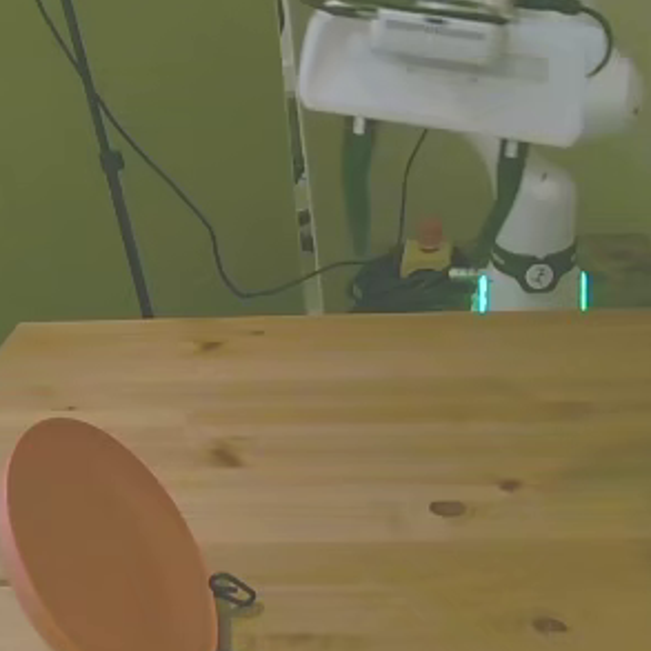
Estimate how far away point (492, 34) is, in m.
0.573
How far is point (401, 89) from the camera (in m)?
0.592
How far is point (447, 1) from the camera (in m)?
0.563
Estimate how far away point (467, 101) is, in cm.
58.6
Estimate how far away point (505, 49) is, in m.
0.576
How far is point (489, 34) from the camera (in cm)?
57.3
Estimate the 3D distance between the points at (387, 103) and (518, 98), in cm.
9.0
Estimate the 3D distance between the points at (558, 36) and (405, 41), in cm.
10.2
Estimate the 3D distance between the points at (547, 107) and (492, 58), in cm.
5.0
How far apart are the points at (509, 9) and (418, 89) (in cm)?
7.8
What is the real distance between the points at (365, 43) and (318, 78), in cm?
4.0
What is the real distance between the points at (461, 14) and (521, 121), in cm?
7.8
